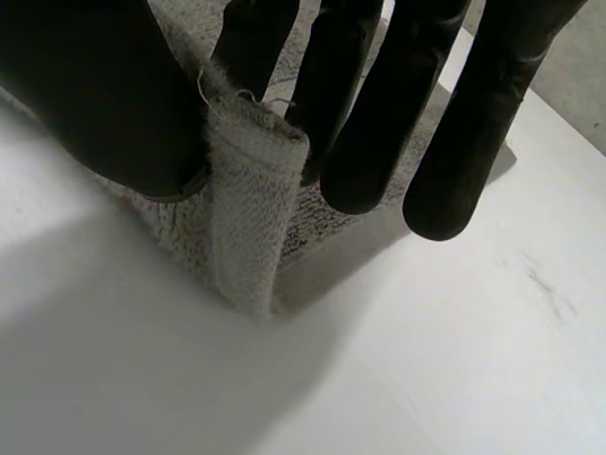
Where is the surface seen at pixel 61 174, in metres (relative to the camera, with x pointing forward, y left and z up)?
(0.170, 0.081, 0.018)

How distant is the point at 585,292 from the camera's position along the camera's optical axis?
13.11 inches

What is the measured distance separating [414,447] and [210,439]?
0.07m

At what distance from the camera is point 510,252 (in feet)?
1.02

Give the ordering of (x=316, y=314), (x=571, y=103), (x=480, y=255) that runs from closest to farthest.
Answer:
1. (x=316, y=314)
2. (x=480, y=255)
3. (x=571, y=103)

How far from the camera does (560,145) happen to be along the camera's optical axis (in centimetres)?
53.3

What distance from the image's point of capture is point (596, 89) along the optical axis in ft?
1.95

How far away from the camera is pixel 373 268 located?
22.8cm

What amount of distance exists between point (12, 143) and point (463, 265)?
213 mm

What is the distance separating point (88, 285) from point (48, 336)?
0.02m

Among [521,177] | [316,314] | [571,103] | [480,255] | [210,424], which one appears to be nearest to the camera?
[210,424]

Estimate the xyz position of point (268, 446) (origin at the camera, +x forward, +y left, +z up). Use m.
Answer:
(0.149, 0.010, -0.063)

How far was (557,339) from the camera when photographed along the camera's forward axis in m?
0.28

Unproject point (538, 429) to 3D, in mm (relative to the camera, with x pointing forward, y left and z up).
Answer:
(221, -98, -84)

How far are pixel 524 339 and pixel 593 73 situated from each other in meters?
0.46

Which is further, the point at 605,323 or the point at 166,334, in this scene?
the point at 605,323

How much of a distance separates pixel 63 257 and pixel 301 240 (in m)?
0.09

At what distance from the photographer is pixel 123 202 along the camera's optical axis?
175 millimetres

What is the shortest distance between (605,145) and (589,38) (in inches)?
4.78

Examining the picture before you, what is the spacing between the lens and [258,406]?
0.512 feet

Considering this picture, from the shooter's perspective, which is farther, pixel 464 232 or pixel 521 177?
pixel 521 177

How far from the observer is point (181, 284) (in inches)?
6.57

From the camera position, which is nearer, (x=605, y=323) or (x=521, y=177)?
(x=605, y=323)
